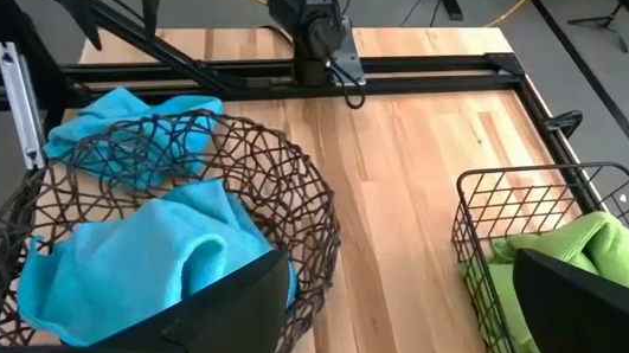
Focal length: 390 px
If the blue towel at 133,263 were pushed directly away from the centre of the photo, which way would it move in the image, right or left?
left
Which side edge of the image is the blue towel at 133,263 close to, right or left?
left
